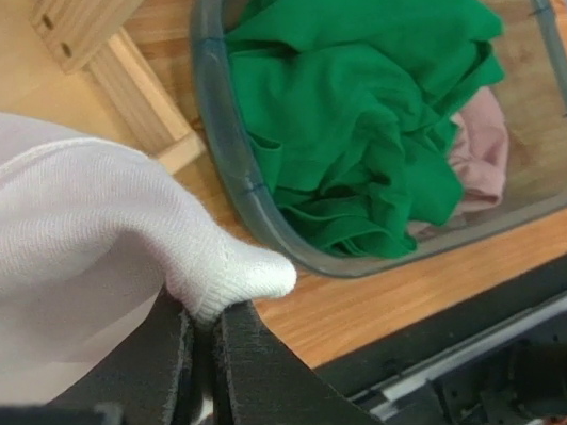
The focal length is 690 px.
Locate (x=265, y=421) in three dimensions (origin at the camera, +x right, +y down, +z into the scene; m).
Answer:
(-0.002, 0.022, 0.072)

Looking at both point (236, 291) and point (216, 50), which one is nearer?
point (236, 291)

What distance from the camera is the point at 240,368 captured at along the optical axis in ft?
0.29

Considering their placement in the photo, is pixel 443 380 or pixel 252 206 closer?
pixel 252 206

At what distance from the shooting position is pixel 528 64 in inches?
25.78

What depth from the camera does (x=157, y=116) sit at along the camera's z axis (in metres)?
0.45

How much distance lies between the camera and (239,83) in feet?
1.51

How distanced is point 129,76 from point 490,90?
0.36m

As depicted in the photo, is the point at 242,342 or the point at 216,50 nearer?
the point at 242,342

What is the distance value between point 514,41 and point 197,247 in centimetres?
59.7

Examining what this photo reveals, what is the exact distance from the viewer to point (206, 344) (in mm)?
98

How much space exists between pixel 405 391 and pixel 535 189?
0.20m

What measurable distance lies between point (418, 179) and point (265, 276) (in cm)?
37.6

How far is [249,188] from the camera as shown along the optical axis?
0.44 metres

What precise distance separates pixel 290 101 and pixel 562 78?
324 mm

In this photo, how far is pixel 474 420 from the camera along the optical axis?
0.60 metres

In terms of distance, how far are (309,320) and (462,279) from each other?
0.17m

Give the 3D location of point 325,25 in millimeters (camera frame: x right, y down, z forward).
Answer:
(27, -126, 466)

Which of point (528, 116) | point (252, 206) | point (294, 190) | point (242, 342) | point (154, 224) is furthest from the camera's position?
point (528, 116)

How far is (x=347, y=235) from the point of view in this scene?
469mm

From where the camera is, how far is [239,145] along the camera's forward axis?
17.51 inches

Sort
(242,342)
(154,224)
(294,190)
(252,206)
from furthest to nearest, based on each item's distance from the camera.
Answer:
(294,190) → (252,206) → (154,224) → (242,342)

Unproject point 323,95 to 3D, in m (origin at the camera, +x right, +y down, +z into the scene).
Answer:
(0.024, -0.076, 0.450)
